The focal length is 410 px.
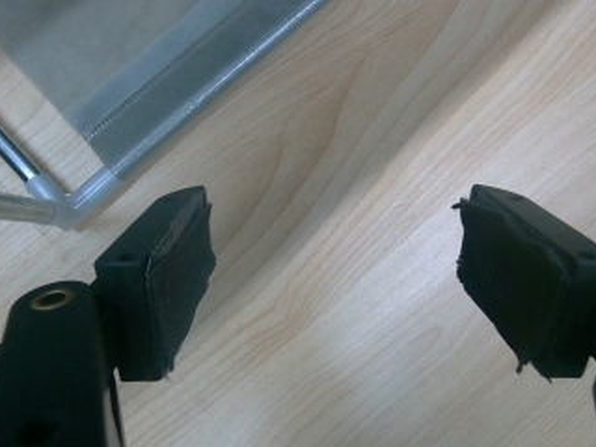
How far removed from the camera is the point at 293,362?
8.08 inches

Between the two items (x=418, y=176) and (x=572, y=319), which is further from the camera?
(x=418, y=176)

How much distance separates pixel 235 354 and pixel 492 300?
0.465 ft

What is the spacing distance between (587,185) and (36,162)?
289 mm

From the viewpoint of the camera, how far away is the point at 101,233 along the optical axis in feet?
0.664

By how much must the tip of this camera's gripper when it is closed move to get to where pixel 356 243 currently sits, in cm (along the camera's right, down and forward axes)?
(2.2, 1.5, 10.1)

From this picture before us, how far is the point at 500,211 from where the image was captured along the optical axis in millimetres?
93

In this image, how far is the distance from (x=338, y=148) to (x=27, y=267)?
0.540 feet

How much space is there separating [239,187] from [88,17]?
0.113m

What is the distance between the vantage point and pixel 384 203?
0.210 metres

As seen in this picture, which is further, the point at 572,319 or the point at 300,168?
the point at 300,168

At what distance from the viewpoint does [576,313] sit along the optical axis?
72 millimetres

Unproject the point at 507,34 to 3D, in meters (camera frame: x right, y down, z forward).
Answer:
(0.115, -0.104, 0.217)

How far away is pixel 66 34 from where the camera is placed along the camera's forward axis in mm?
203

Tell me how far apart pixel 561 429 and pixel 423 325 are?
0.096m

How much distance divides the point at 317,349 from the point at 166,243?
0.467ft

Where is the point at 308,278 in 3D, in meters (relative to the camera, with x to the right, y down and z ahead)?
(0.005, 0.028, 0.207)

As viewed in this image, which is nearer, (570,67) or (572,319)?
(572,319)

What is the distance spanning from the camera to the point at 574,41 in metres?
0.219

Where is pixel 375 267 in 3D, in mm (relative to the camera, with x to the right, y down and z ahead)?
(40, 23, 209)

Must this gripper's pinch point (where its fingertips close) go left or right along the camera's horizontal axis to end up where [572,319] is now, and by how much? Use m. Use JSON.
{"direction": "right", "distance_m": 0.043}

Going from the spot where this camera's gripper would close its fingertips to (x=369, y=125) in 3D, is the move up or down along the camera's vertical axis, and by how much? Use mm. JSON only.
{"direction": "up", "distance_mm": 47}

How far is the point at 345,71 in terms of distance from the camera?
211 millimetres

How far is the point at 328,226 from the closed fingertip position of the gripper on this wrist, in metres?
0.101

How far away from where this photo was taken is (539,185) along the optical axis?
0.215 meters
